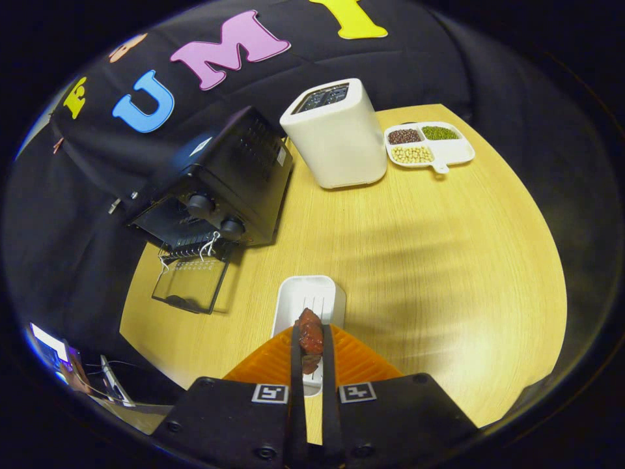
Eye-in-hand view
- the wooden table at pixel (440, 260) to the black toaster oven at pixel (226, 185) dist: 27 cm
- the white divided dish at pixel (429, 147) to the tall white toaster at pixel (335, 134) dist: 16 cm
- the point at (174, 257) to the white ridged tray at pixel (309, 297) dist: 35 cm
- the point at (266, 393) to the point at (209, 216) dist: 25 cm
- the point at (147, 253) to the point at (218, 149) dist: 73 cm
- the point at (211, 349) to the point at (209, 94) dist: 83 cm
